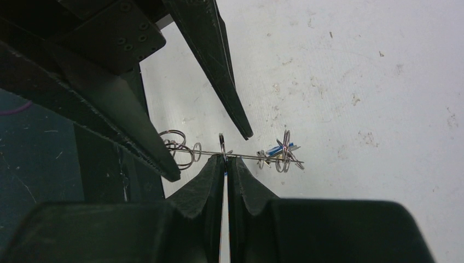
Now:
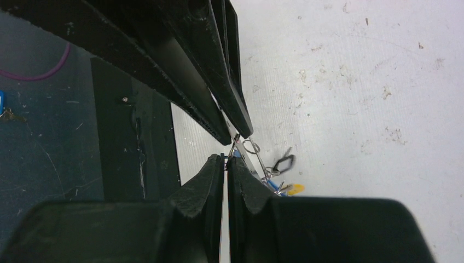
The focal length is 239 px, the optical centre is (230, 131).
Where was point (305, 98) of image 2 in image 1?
[281, 110]
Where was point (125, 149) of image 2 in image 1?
[107, 174]
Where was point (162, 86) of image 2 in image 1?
moved
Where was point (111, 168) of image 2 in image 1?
[95, 195]
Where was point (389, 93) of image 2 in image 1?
[358, 100]
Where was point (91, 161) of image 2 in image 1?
[73, 189]
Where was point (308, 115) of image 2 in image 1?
[285, 126]
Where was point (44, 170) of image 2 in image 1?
[23, 204]
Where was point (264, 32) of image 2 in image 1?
[236, 50]
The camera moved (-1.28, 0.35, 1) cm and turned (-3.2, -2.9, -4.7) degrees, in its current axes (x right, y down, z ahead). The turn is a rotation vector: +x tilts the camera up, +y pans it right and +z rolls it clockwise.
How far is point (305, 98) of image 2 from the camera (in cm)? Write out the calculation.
In image 1: (281, 110)
Lens distortion: small
Corrected for the turn = (281, 110) rotated by (3.2, 2.9, 4.7) degrees = (296, 101)
Disparity in x = 296 − 305 = -9 px, too small to triangulate
Depth ≈ 38.6 cm
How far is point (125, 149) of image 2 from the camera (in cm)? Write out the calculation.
In image 1: (107, 174)
Lens distortion: small
Corrected for the turn = (107, 174) rotated by (3.2, 2.9, 4.7) degrees = (120, 150)
Disparity in x = 120 − 125 = -5 px, too small to triangulate
Depth ≈ 40.0 cm
